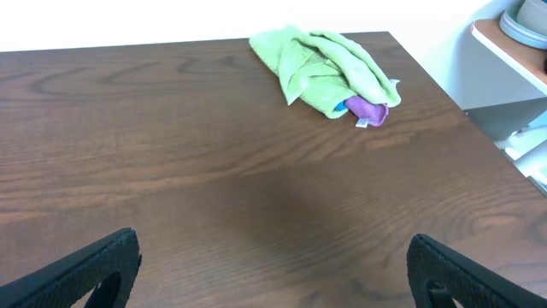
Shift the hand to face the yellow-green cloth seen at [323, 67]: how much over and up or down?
right: 90 millimetres; up: 5 millimetres
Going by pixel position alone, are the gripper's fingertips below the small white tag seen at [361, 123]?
yes
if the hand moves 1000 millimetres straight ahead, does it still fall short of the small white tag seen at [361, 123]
no
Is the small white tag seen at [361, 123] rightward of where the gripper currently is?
yes
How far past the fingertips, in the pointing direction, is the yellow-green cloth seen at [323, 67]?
about 441 millimetres
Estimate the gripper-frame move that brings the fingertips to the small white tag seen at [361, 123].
right: 159 millimetres; down: 87 millimetres; forward: 401 millimetres
